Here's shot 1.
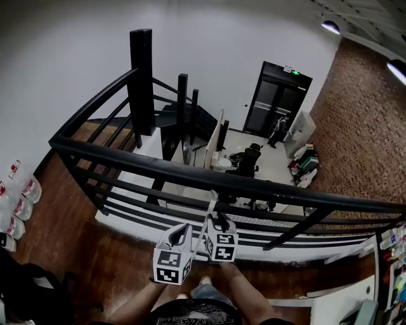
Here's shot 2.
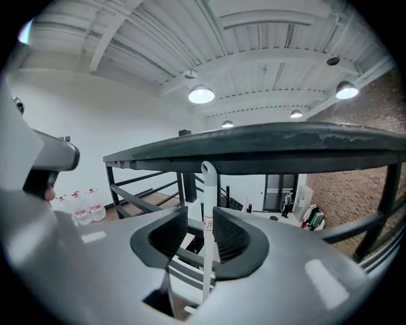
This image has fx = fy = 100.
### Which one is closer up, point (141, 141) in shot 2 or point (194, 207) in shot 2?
Point (194, 207) in shot 2

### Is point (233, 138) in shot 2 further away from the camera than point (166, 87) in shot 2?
No

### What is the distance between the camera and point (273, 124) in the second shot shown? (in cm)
11 cm

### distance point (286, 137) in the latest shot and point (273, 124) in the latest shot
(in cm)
3 cm

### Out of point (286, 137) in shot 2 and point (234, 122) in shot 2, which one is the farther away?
Point (234, 122) in shot 2

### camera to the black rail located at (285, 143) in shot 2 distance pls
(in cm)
10 cm

